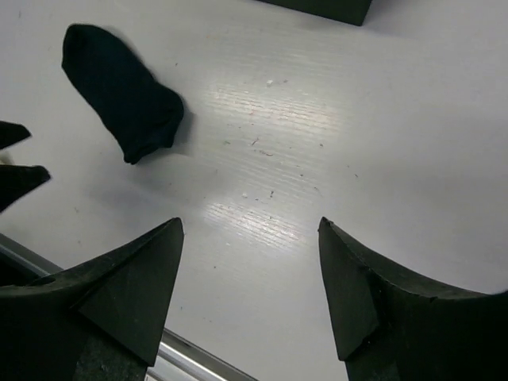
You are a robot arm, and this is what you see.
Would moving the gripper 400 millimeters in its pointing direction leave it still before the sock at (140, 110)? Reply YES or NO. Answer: NO.
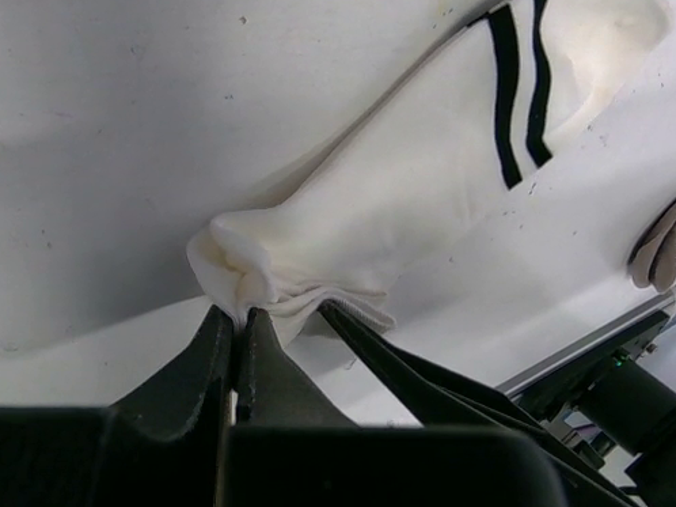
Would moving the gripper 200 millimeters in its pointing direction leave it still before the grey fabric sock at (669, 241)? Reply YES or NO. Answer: NO.
